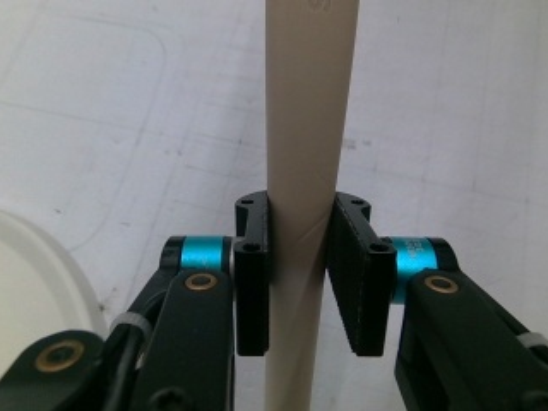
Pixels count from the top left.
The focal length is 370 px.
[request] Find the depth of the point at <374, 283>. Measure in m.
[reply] roughly 0.072m
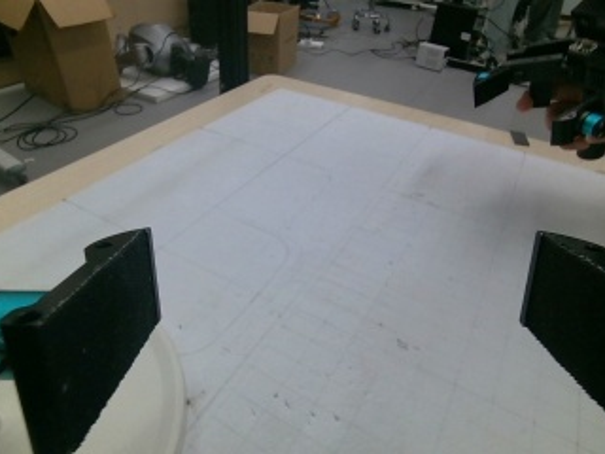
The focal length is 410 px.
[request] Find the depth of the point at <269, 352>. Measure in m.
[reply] roughly 0.276m
